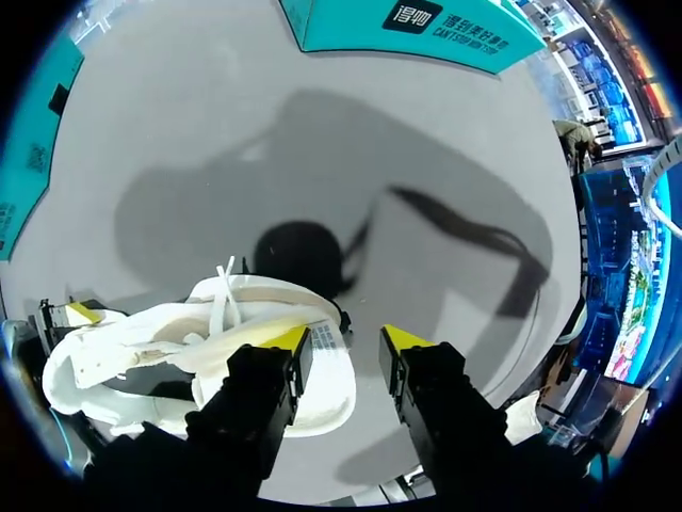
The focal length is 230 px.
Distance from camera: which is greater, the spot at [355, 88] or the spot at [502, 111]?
The spot at [502, 111] is further away.
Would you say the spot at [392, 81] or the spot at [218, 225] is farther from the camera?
That's the spot at [392, 81].
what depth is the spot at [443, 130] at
Roughly 219 millimeters.
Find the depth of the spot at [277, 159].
Looks like 173 millimeters.
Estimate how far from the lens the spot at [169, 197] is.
Looks like 148 millimeters.
